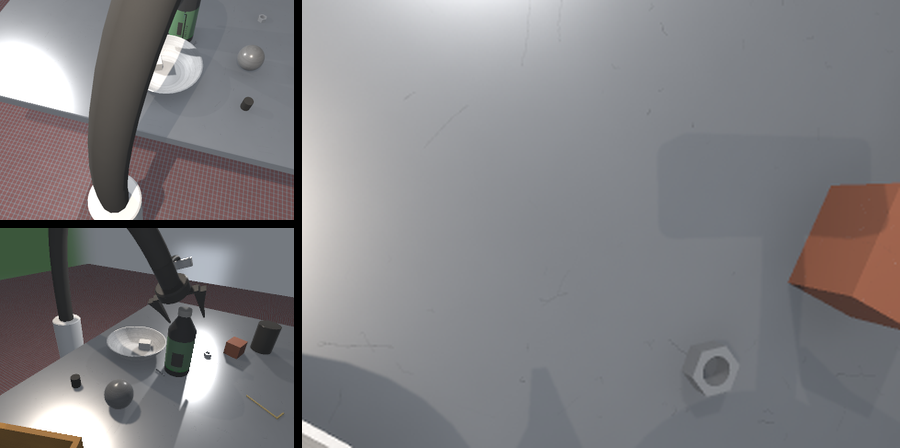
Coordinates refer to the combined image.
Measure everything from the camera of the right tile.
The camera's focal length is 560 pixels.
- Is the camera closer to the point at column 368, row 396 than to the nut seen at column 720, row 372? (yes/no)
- yes
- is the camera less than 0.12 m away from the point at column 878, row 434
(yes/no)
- no
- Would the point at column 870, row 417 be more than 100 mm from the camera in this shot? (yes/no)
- yes
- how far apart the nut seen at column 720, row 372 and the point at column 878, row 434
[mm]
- roughly 101 mm
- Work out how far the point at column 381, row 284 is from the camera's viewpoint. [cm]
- roughly 19.4 cm
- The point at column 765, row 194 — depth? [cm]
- roughly 24.4 cm
